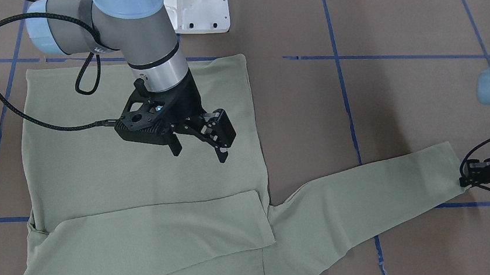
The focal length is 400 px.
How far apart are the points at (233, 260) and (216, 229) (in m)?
0.071
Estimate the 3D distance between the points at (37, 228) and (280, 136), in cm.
55.0
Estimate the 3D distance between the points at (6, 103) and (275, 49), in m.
0.660
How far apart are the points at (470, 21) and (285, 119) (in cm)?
62.5
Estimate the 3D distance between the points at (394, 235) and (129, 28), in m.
0.678
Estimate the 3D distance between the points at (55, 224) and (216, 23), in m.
0.626
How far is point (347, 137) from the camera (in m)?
0.929
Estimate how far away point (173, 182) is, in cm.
85.8
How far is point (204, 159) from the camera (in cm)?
88.5
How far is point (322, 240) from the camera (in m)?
0.821
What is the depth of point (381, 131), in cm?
94.0
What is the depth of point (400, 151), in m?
0.919
